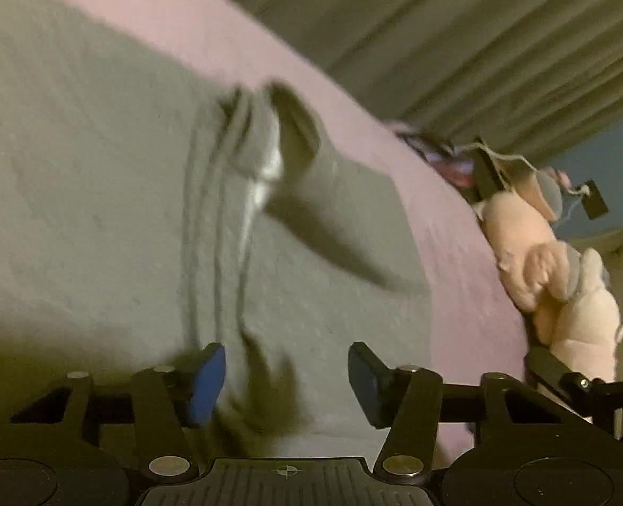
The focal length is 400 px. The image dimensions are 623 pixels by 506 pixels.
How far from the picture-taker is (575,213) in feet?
4.67

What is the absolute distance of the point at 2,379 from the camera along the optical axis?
4.27 inches

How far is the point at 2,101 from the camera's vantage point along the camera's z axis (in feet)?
0.48

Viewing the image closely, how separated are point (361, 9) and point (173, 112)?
116.7 centimetres

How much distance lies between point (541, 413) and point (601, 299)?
707 mm

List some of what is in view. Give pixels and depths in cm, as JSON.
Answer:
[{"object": "grey pants", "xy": [46, 170], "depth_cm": 15.6}, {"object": "plush toy", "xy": [559, 277], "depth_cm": 64.5}]

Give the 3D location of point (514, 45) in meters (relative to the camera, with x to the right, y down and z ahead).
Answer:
(0.789, -0.795, 1.218)

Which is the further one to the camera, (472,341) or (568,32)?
(568,32)

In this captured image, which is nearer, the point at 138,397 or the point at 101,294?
the point at 138,397

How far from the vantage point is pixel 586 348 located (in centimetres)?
57.2

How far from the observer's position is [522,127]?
5.012ft

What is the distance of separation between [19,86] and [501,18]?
4.893 feet

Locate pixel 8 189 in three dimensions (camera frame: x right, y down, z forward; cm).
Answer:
(-13.6, -3.0, 13.8)

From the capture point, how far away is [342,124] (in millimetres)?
435

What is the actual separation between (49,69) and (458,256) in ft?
1.72

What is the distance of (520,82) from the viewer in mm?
1350

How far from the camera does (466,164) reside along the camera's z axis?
1.17 m

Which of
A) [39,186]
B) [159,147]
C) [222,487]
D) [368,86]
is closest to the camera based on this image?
[222,487]
